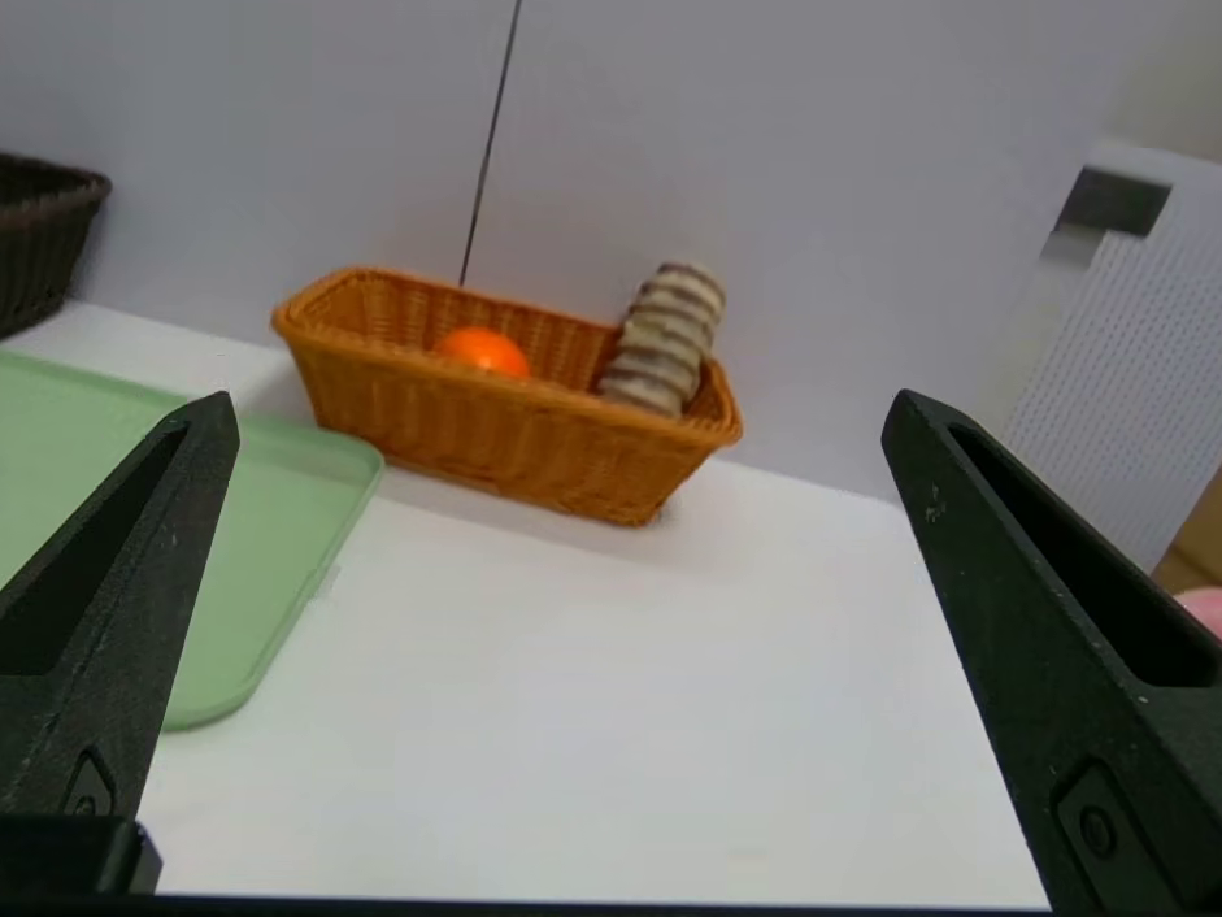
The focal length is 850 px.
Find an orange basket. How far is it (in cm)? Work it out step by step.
Location: (504, 434)
Edge pixels: (284, 339), (711, 452)
Size in the image = √((711 - 284)² + (452 - 339)²) = 442 px
Physical size ≈ 25.5 cm
Depth = focal length · physical size / size in the image = 850 · 25.5 / 442 = 49.0 cm
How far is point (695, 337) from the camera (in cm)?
59.5
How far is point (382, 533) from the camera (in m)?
0.469
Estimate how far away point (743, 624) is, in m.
0.463
